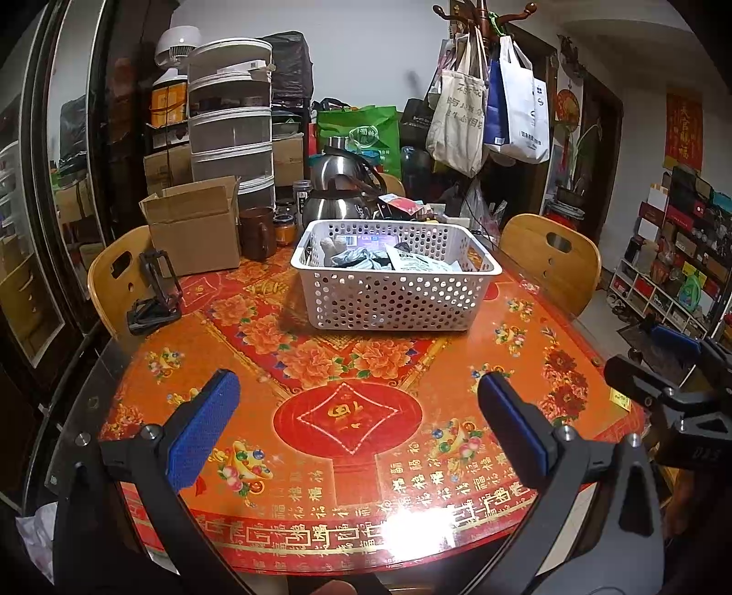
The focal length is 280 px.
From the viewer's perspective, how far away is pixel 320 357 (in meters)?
0.40

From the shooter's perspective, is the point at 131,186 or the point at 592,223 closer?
the point at 131,186

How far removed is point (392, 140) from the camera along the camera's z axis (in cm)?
117.6

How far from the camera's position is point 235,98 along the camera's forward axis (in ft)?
1.90

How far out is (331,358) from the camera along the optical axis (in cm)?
39.6

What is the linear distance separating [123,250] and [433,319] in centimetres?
74.6

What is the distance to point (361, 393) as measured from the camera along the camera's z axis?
345 mm

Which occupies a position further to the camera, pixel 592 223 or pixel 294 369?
pixel 592 223

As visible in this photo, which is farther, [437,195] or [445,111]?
[437,195]

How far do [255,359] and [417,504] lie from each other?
0.958 feet

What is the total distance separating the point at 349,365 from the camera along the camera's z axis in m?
0.39

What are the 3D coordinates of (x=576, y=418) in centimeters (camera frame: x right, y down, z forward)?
(31.1, 18.4, 27.9)

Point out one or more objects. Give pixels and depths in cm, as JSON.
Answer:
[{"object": "basket", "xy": [394, 293], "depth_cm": 38.4}, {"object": "table", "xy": [412, 366], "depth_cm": 38.5}]

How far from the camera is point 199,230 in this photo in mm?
534

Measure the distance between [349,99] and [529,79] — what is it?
95.3 cm

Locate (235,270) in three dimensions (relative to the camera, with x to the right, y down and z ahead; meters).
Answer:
(-0.286, -0.044, 0.610)

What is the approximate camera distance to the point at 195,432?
0.07 metres

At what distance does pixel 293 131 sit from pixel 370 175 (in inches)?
23.13
